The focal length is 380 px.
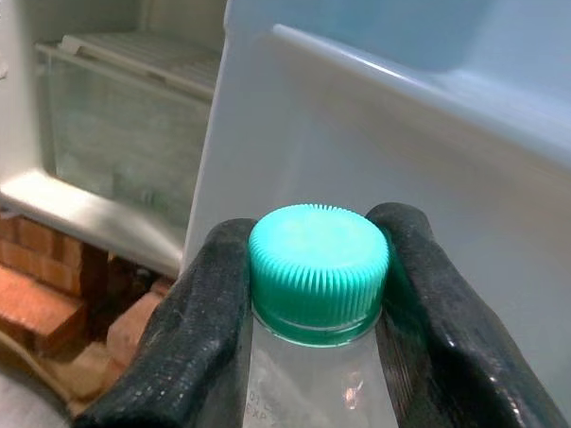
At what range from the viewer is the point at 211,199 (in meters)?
0.35

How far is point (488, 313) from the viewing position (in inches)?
2.45

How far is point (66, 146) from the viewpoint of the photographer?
0.65 meters

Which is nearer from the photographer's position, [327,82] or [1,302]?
[327,82]

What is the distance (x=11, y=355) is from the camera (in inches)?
25.13

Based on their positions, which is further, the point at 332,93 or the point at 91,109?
the point at 91,109

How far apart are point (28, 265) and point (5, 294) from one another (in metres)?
0.06

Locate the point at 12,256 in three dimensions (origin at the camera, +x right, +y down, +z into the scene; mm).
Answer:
(-510, 79, 703)

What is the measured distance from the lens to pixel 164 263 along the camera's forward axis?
0.59 m

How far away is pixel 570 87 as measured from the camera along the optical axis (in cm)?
19.4

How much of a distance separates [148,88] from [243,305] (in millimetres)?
569

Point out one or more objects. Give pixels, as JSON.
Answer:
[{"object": "clear bottle", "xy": [318, 402]}]

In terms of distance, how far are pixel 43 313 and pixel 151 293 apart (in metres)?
0.23

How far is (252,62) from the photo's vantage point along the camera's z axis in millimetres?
285

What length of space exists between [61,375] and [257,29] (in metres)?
0.66

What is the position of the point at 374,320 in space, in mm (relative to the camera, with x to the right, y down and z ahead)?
(18, 22, 79)

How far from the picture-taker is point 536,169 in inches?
6.25

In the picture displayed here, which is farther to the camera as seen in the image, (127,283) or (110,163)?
(127,283)
